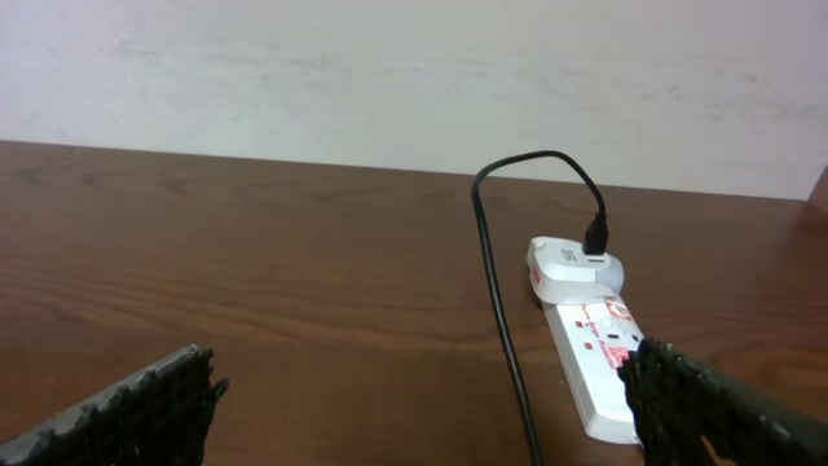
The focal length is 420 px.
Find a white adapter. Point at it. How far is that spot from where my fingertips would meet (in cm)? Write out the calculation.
Where the fingertips would meet: at (409, 385), depth ~ 9.5 cm
White adapter: at (576, 278), depth ~ 32.9 cm
Forward = object depth - fingertip depth = 32.9 - 9.5 = 23.4 cm
Right of the fingertips ~ 13.1 cm
Down from the fingertips ~ 0.3 cm
Total distance = sqrt(forward**2 + right**2 + down**2) = sqrt(23.4**2 + 13.1**2 + 0.3**2) = 26.8 cm
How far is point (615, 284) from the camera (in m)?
0.332
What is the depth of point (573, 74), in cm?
52.9
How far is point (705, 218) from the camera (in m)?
0.518
